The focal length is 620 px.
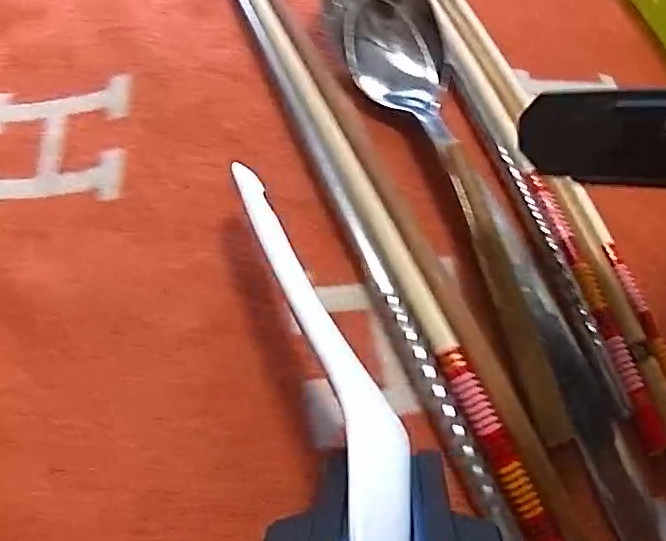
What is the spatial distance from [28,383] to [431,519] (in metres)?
0.099

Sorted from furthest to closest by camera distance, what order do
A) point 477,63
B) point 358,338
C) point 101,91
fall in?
1. point 477,63
2. point 101,91
3. point 358,338

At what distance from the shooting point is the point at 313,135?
174 mm

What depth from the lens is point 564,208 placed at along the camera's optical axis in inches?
6.97

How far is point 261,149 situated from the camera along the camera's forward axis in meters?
0.173

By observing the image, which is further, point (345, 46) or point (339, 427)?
point (345, 46)

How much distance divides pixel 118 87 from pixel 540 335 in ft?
0.466

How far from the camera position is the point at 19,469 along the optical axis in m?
0.126

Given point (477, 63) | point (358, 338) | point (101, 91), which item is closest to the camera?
point (358, 338)

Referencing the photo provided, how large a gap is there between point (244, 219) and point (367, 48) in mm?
66

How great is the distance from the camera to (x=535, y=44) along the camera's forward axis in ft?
0.706

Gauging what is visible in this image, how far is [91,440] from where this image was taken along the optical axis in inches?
5.19

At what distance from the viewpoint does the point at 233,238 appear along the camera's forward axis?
0.160m

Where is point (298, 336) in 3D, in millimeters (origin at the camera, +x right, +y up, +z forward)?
(-8, -16, 151)

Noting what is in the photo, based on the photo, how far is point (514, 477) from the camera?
13.8 cm

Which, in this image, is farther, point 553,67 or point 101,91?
point 553,67

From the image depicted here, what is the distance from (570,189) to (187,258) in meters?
0.115

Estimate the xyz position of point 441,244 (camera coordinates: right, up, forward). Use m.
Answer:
(0.030, 0.007, 0.168)

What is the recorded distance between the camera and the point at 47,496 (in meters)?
0.124

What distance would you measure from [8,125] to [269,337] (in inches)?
4.05

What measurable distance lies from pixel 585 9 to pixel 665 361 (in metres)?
0.158

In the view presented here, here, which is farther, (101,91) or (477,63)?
(477,63)

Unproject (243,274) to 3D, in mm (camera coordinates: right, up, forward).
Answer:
(-23, -1, 156)
